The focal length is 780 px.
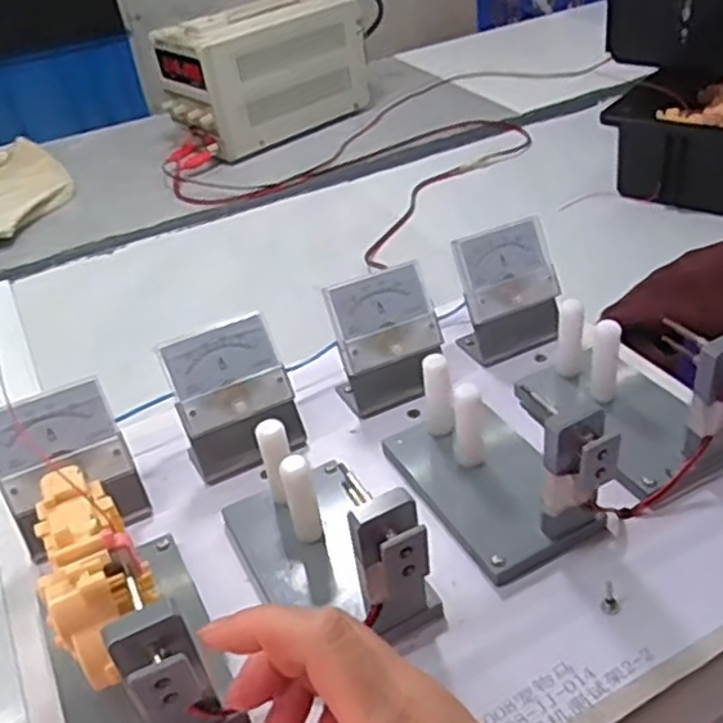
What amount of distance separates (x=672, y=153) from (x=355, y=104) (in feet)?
1.675

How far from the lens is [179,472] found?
46.5cm

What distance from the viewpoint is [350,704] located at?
250mm

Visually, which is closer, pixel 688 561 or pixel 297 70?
pixel 688 561

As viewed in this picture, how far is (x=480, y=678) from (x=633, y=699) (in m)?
0.066

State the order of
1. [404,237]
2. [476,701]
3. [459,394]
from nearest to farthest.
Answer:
[476,701]
[459,394]
[404,237]

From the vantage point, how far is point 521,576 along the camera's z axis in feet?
1.222

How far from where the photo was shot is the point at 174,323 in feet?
2.472

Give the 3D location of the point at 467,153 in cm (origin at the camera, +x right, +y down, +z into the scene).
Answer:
(13.5, -26.0, 98.8)

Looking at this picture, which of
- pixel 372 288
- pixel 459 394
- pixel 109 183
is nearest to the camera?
pixel 459 394

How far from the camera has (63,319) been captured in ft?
2.524

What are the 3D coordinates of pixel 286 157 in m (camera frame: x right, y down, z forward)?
(-0.098, -0.269, 1.058)

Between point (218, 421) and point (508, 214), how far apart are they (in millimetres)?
530

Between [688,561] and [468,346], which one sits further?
[468,346]

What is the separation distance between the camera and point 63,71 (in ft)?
6.536

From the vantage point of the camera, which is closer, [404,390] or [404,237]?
[404,390]

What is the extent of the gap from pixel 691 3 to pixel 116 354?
0.683 meters

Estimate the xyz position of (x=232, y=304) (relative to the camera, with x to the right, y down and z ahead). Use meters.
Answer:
(-0.124, -0.054, 0.770)

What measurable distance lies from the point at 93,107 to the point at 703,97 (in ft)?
5.145

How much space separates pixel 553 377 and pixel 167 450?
0.804 feet

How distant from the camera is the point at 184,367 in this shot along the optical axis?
444 millimetres

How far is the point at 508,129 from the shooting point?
1044mm

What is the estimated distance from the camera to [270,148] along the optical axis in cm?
108.0
